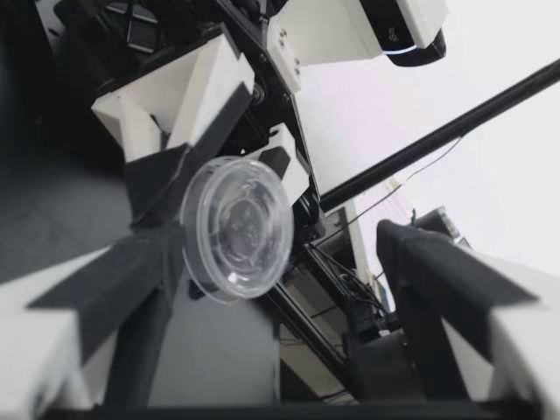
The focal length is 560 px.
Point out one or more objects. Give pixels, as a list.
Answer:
- lid [237,229]

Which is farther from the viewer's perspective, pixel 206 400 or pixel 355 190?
pixel 355 190

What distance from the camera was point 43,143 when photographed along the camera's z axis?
0.420 m

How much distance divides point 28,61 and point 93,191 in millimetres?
121

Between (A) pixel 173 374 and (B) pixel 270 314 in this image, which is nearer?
(A) pixel 173 374

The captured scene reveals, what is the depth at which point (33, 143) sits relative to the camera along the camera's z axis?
0.411 m

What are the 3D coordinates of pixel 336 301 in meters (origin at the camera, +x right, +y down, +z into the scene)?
(0.057, 0.138, 0.818)

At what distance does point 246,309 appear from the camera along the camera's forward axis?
571mm

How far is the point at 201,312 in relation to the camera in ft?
1.623

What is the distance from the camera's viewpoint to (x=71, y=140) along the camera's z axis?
0.454m

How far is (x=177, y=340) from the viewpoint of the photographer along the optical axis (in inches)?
17.42

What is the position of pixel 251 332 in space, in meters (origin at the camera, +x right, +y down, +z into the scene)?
(-0.046, 0.126, 0.557)

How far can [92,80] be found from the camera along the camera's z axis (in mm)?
480

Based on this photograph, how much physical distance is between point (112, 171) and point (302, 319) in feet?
0.938

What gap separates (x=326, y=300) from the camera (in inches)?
32.36

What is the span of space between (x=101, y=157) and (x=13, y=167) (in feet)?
0.342

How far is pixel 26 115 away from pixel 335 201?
42.8 centimetres

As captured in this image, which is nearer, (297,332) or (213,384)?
(213,384)
